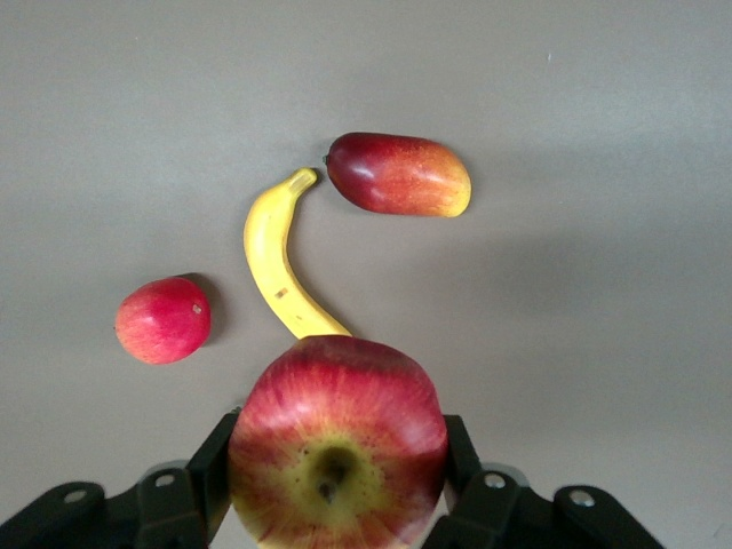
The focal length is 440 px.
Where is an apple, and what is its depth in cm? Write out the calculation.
Location: (339, 439)
Opposite edges: (229, 442), (446, 442)
Span in the image = 446 - 229 = 217 px
Actual span ~ 6.2 cm
Depth = focal length * actual span / span in the image = 440 * 6.2 / 217 = 12.6 cm
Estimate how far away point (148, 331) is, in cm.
36.9
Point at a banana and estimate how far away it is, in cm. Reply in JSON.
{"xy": [268, 223], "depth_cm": 37.6}
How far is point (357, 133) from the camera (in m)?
0.353
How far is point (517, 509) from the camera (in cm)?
10.4
